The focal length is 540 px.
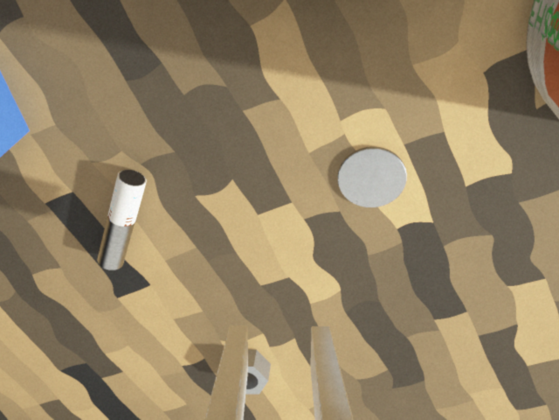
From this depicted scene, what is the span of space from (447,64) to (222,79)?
0.07 metres

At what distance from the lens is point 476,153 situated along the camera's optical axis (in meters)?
0.18

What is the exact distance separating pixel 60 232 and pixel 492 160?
0.559 ft

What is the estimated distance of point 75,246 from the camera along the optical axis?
0.740 ft

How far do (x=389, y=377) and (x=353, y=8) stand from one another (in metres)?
0.17

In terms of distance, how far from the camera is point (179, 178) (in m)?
0.20

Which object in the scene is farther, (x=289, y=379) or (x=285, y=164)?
(x=289, y=379)

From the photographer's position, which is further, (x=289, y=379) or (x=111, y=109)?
(x=289, y=379)

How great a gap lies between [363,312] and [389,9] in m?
0.12

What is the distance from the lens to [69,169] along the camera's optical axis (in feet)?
0.67

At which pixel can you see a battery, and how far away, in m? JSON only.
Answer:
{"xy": [120, 219], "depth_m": 0.202}

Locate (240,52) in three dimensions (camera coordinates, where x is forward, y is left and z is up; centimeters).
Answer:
(17.3, 1.3, 5.1)

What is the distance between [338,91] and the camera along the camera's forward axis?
0.18 meters

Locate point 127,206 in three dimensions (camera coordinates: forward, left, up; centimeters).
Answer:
(19.9, 5.7, 0.1)

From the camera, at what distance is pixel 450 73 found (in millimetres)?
170

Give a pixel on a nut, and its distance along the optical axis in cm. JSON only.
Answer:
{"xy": [259, 370], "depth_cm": 24.4}

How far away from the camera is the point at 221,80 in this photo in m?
0.18

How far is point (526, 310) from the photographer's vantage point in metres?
0.22

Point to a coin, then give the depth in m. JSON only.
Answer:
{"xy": [372, 177], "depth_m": 0.191}
